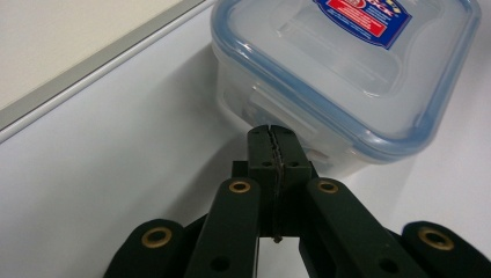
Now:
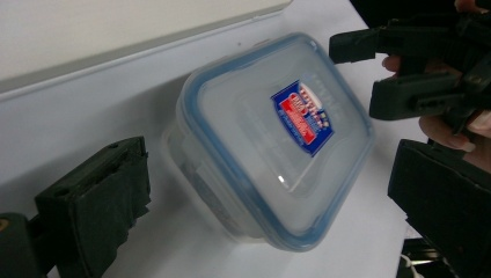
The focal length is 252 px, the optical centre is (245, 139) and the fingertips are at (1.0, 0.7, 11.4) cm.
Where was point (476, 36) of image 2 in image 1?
out of view
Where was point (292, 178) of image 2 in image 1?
[368, 77]
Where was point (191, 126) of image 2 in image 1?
[228, 52]
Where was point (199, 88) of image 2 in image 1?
[228, 11]
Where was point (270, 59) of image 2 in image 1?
out of view
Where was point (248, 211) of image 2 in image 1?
[321, 123]
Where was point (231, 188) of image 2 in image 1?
[291, 102]
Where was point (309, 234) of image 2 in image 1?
[412, 135]
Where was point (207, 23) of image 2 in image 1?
out of view
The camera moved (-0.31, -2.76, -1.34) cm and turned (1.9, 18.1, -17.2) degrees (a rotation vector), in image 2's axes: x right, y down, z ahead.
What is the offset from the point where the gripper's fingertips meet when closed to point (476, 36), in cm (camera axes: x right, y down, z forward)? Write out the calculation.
In image 1: out of view, so can't triangulate
Depth: about 16.3 cm
Right of the camera = (x - centre x) * depth / focal length = (476 - 245) * 16.3 / 252 = 14.9 cm
Down from the camera = (y - centre y) * depth / focal length = (36 - 139) * 16.3 / 252 = -6.7 cm
From the fingertips = (right, down, depth) - fingertips = (14.9, -6.7, 16.3) - (1.0, 0.7, 11.4) = (13.9, -7.4, 4.9) cm
Between the fingers? no
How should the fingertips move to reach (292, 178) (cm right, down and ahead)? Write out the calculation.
In image 1: (368, 77)
Lens distortion: small
Without the rotation = (368, 77) rotated by (-1.9, -18.1, 17.2) degrees = (291, 115)
Disparity in y = 115 - 178 = -63 px
Pixels from centre = 115 - 139 = -24 px
Depth = (focal length * move down - pixels from centre * move ahead) / disparity = (252 * (-2.76) - (-24) * (-1.34)) / (-63) = (-695.52 - 32.16) / (-63) = -727.68 / (-63) = 11.6 cm
Right of the camera = (x - centre x) * depth / focal length = (292 - 245) * 11.6 / 252 = 2.2 cm
Down from the camera = (y - centre y) * depth / focal length = (178 - 139) * 11.6 / 252 = 1.8 cm
From the fingertips = (right, down, depth) - fingertips = (2.2, 1.8, 11.6) - (1.0, 0.7, 11.4) = (1.2, 1.1, 0.2) cm
Between the fingers? maybe
